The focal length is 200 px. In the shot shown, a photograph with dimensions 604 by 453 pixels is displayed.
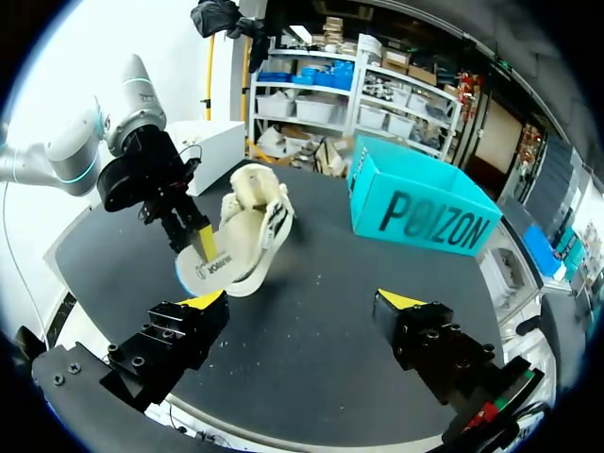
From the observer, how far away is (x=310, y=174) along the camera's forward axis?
639 millimetres

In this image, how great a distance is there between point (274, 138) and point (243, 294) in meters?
2.494

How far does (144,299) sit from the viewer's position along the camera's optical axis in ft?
0.790

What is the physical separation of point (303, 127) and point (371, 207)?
235.0 cm

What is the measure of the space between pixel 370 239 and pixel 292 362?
1.003 ft

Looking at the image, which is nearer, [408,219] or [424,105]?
[408,219]

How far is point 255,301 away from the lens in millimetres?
285

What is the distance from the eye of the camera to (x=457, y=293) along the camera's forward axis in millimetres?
319

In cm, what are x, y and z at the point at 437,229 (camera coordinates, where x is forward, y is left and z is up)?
(38.3, -30.8, -1.2)

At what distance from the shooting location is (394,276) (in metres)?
0.349

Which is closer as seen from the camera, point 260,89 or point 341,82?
point 341,82

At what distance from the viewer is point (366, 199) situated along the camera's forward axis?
37.6 centimetres

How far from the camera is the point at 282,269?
34.1 cm

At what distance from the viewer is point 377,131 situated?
1.891 metres

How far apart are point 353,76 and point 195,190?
2.039 meters

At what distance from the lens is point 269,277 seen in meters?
0.323

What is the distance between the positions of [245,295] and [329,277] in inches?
5.72

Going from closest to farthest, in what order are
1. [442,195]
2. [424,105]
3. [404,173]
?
[442,195]
[404,173]
[424,105]

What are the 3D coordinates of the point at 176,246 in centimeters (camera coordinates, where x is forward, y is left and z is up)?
(21.0, 15.5, -2.7)

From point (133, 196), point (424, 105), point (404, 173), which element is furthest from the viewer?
point (424, 105)

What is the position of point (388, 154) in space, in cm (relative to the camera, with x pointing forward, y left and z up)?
(56.1, -26.8, 22.2)

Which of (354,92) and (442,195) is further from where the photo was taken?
(354,92)

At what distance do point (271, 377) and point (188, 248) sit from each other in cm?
19.2
